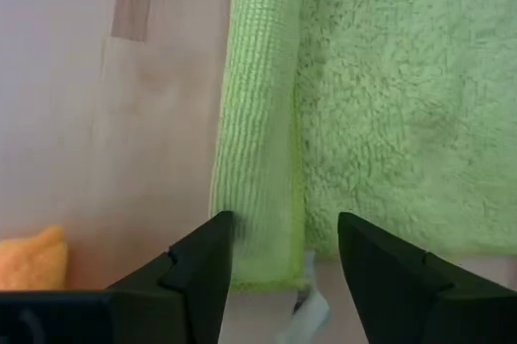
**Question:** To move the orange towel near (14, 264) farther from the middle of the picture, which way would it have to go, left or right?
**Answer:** Left

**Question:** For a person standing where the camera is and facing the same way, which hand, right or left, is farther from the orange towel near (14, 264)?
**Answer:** Right

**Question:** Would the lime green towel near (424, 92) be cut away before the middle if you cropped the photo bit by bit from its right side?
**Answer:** Yes

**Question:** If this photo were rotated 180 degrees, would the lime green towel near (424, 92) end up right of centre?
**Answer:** No

